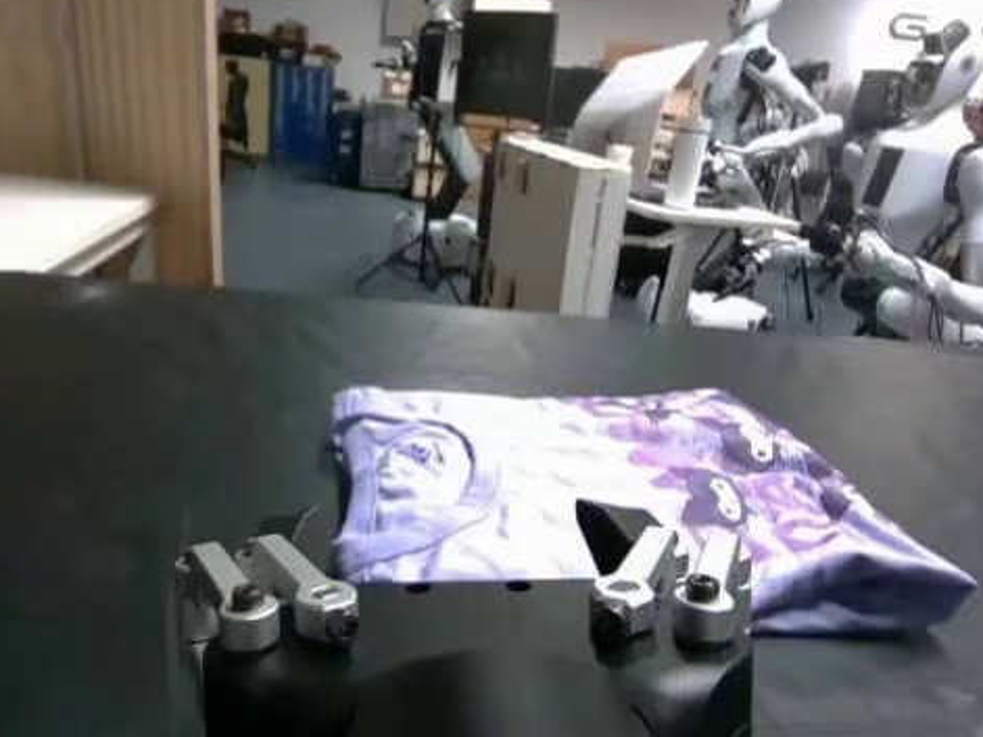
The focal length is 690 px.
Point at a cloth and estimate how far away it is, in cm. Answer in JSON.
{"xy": [474, 468], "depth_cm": 34.3}
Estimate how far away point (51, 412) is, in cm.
43.0
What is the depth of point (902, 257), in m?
1.64
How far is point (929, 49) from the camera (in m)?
1.80
